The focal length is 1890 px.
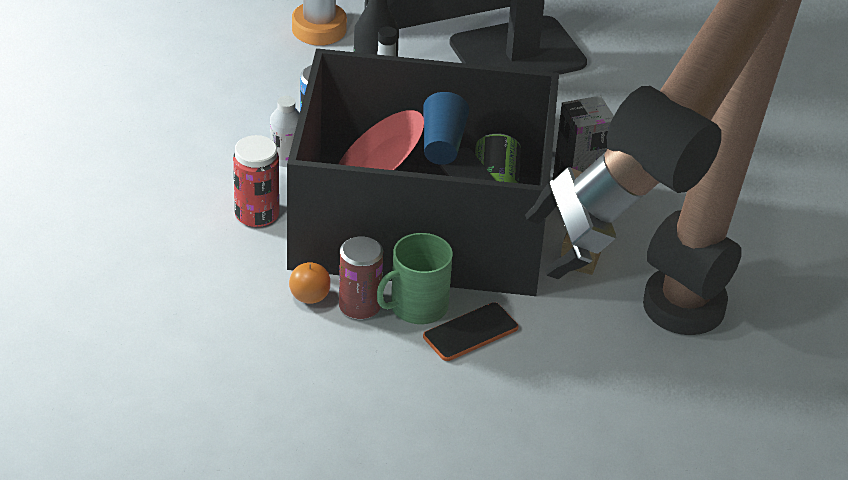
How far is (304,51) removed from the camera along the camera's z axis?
136.25 inches

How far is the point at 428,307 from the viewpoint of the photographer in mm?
2925

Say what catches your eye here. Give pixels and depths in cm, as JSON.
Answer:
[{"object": "phone", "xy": [470, 331], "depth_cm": 292.9}, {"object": "mug", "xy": [419, 279], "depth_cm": 288.3}]

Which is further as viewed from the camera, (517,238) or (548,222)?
(548,222)

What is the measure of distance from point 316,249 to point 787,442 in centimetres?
78.6

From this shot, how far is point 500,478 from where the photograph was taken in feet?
8.927

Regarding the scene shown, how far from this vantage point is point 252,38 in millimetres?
3483

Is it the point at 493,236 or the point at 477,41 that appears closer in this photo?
the point at 493,236

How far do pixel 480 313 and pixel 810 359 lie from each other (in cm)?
51.6

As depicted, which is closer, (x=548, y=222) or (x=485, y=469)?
(x=485, y=469)

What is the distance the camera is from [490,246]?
9.666 feet

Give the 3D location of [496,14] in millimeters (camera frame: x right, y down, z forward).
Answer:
(137, -426, 3576)

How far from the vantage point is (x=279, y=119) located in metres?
3.158

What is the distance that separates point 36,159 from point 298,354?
0.640 m

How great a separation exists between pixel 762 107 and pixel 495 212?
1.437 feet

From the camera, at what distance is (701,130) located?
2.352 meters

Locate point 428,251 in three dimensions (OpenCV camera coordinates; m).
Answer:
(0.007, 0.018, 2.962)

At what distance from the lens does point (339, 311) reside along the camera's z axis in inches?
116.55
